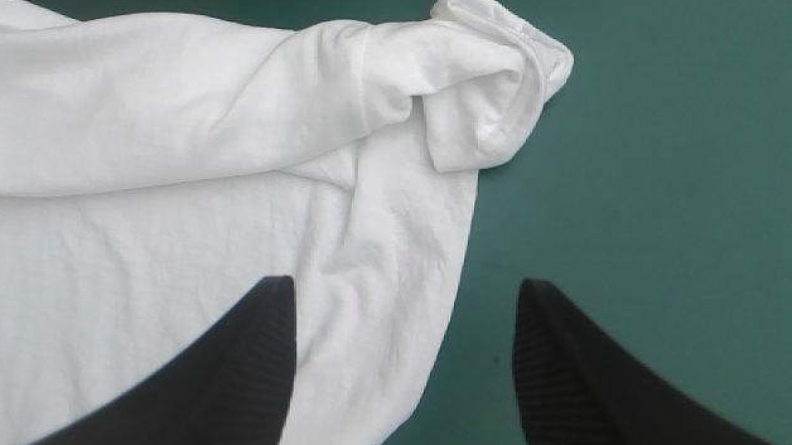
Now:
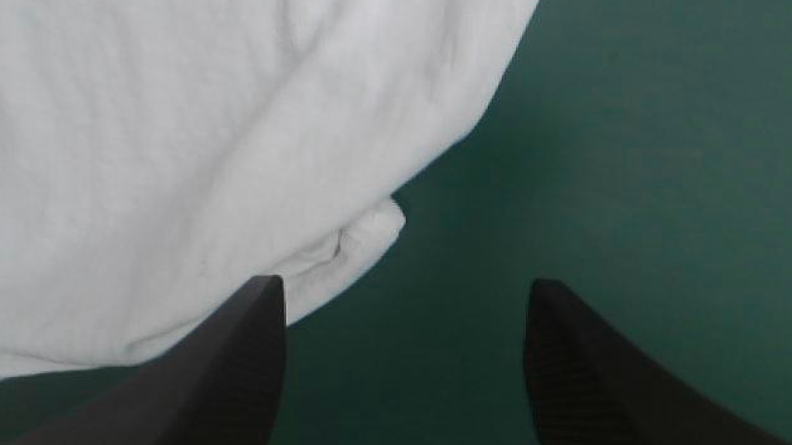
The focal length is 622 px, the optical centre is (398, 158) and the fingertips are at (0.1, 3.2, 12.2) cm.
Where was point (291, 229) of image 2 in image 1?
out of view
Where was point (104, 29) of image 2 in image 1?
[165, 347]
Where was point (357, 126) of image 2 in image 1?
[335, 415]
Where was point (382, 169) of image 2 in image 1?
out of view
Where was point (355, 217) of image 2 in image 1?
out of view
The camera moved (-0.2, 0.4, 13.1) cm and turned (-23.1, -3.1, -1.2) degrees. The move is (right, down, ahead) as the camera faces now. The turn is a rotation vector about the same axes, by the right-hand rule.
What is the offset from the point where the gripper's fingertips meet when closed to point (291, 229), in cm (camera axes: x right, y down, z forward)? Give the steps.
In image 1: out of view, so can't triangulate
Estimated depth ≈ 23.2 cm
Right of the camera = (x - centre x) × depth / focal length = (291 - 398) × 23.2 / 622 = -4.0 cm
Down from the camera = (y - centre y) × depth / focal length = (229 - 158) × 23.2 / 622 = 2.6 cm
Offset = (right, down, depth) - fingertips = (-4.0, 2.6, 23.2) - (0.1, 3.2, 12.2) = (-4.1, -0.6, 11.0) cm
Would closing now pinch that exact spot? no
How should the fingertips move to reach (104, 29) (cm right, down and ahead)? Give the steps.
In image 1: (165, 347)
Lens distortion: small
Corrected for the turn = (165, 347) rotated by (23.1, 3.1, 1.2) degrees = (209, 85)
Disparity in x = 209 - 104 = 105 px
Pixels from centre = 209 - 398 = -189 px
Depth = (focal length × move right - pixels from centre × move ahead) / disparity = (622 × (-0.2) - (-189) × 13.1) / 105 = (-124.4 - (-2475.9)) / 105 = 2351.5 / 105 = 22.4 cm
Right of the camera = (x - centre x) × depth / focal length = (104 - 398) × 22.4 / 622 = -10.6 cm
Down from the camera = (y - centre y) × depth / focal length = (29 - 158) × 22.4 / 622 = -4.6 cm
Offset = (right, down, depth) - fingertips = (-10.6, -4.6, 22.4) - (0.1, 3.2, 12.2) = (-10.7, -7.8, 10.2) cm
Would closing now pinch that exact spot? no
